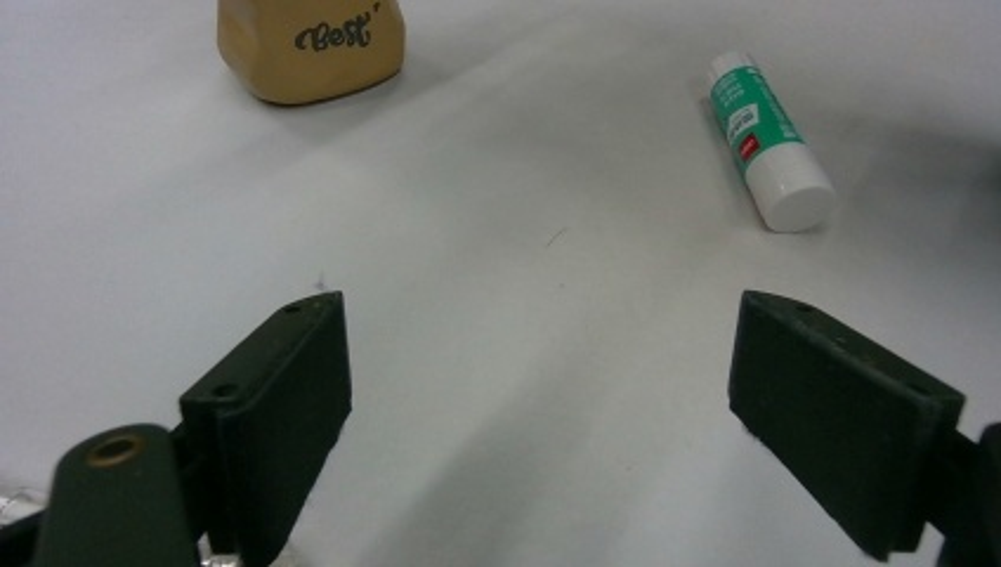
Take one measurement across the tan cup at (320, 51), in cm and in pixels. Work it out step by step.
Real size ≈ 8.0 cm
Edges: (220, 51), (402, 51)
Apparent size = 402 - 220 = 182 px
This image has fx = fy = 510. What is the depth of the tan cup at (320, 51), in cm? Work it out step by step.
Distance = focal length · real size / apparent size = 510 · 8.0 / 182 = 22.4 cm
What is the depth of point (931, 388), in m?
0.064
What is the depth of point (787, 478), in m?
0.147
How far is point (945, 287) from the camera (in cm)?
19.6
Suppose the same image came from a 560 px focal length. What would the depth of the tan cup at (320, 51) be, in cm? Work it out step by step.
Distance = focal length · real size / apparent size = 560 · 8.0 / 182 = 24.6 cm
